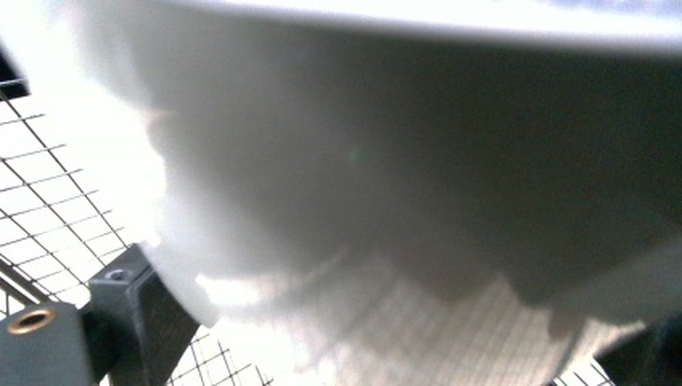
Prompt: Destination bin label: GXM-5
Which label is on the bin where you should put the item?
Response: GXM-5

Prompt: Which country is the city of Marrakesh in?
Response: Marrakesh is in Morocco.

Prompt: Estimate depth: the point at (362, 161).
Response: 4.6 centimeters.

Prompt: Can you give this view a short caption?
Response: Blurry close-up of a pale, shiny object above wire mesh

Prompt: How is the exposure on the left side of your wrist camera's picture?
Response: The left side is very bright and partly washed out.

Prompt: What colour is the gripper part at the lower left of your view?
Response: Black or dark grey

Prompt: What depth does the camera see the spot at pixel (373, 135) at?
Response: 4.5 centimeters.

